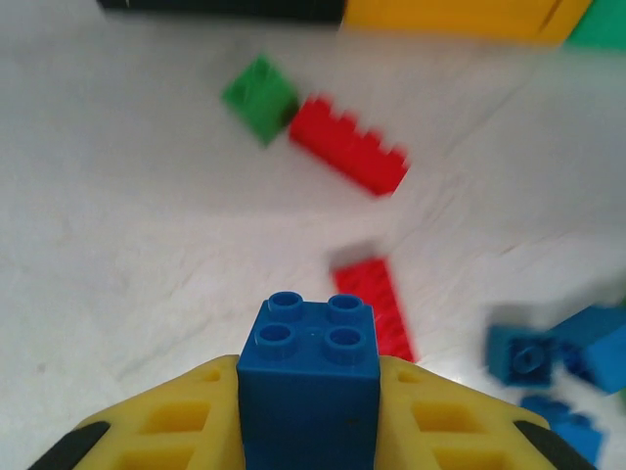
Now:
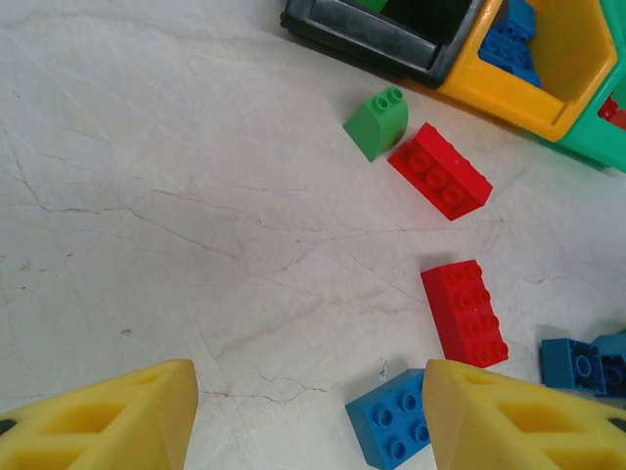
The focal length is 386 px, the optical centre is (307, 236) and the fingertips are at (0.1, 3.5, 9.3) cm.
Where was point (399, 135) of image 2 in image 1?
[293, 109]
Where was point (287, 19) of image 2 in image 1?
[103, 0]
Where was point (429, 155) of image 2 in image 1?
[315, 143]
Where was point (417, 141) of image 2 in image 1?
[300, 126]
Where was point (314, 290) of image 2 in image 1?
[202, 308]
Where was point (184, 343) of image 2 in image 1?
[90, 371]
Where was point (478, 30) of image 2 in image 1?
out of view
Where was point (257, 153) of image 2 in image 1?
[126, 174]
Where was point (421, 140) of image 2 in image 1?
[304, 125]
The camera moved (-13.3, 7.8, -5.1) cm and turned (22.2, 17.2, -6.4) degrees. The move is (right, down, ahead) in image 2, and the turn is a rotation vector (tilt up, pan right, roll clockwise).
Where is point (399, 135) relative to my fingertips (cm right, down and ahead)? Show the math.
Same point in image 1: (293, 109)
Lens distortion: small
Corrected for the turn = (293, 109) rotated by (-22.2, -17.2, 6.4) degrees = (181, 254)
Disparity in x = 181 − 399 = -218 px
Pixels from centre = 181 − 307 = -126 px
Depth = (focal length × move right − pixels from centre × move ahead) ÷ disparity = (386 × (-13.3) − (-126) × (-5.1)) ÷ (-218) = (-5133.8 − 642.6) ÷ (-218) = -5776.4 ÷ (-218) = 26.5 cm
Right of the camera = (x − centre x) × depth ÷ focal length = (399 − 307) × 26.5 ÷ 386 = 6.3 cm
Down from the camera = (y − centre y) × depth ÷ focal length = (135 − 236) × 26.5 ÷ 386 = -6.9 cm
From the fingertips = (right, down, depth) − fingertips = (6.3, -6.9, 26.5) − (0.1, 3.5, 9.3) = (6.2, -10.4, 17.2) cm
Between the fingers? no
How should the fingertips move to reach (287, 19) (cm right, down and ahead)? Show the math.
Same point in image 1: (103, 0)
Lens distortion: small
Corrected for the turn = (103, 0) rotated by (-22.2, -17.2, 6.4) degrees = (-1, 120)
Disparity in x = -1 − 287 = -288 px
Pixels from centre = -1 − 307 = -308 px
Depth = (focal length × move right − pixels from centre × move ahead) ÷ disparity = (386 × (-13.3) − (-308) × (-5.1)) ÷ (-288) = (-5133.8 − 1570.8) ÷ (-288) = -6704.6 ÷ (-288) = 23.3 cm
Right of the camera ≈ -1.2 cm
Down from the camera ≈ -13.3 cm
From the fingertips = (right, down, depth) − fingertips = (-1.2, -13.3, 23.3) − (0.1, 3.5, 9.3) = (-1.3, -16.8, 14.0) cm
Between the fingers? no
